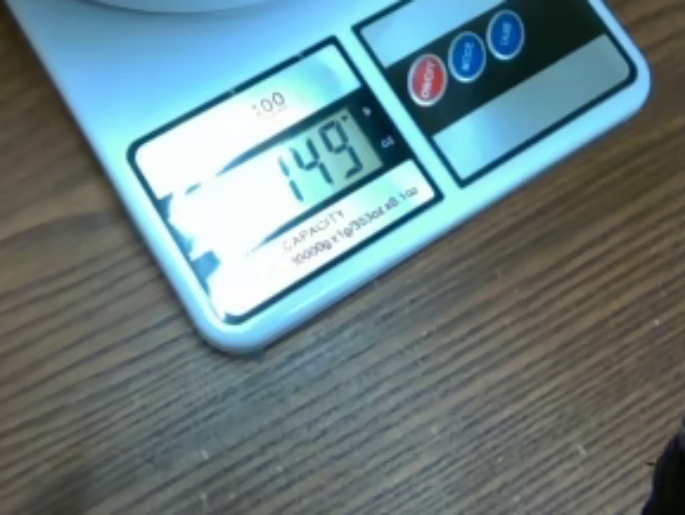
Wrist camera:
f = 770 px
Comparing how far the spot at pixel x=610, y=150 and the spot at pixel x=169, y=276 are from the camera, the nearer is the spot at pixel x=169, y=276.
In this image, the depth of the spot at pixel x=567, y=321 is roughly 8.6 inches.
Judging by eye, the spot at pixel x=207, y=129 is 8.0 inches from the camera.
A string stretched from the spot at pixel x=169, y=276 to the spot at pixel x=610, y=150 would measure 5.4 inches.
